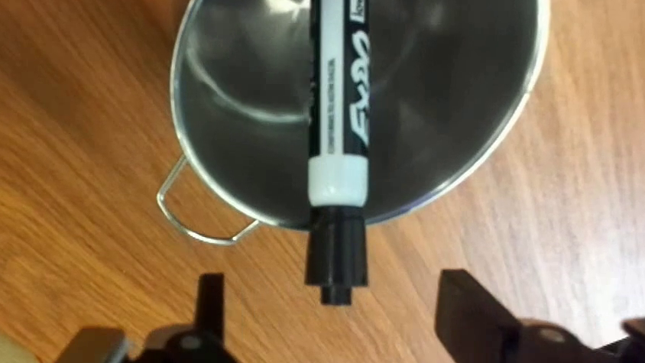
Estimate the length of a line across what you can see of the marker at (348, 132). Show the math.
Real size ≈ 1.5 cm
Edges: (310, 132), (369, 133)
Size in the image = √((369 − 310)² + (133 − 132)²) = 59 px
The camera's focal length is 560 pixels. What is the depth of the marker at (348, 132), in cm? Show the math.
Distance from the camera = focal length × real size / size in the image = 560 × 1.5 / 59 = 14.2 cm
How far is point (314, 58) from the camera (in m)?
0.15
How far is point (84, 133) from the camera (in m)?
0.22
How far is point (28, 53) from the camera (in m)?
0.20
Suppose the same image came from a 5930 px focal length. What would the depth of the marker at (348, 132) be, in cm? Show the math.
Distance from the camera = focal length × real size / size in the image = 5930 × 1.5 / 59 = 150.8 cm
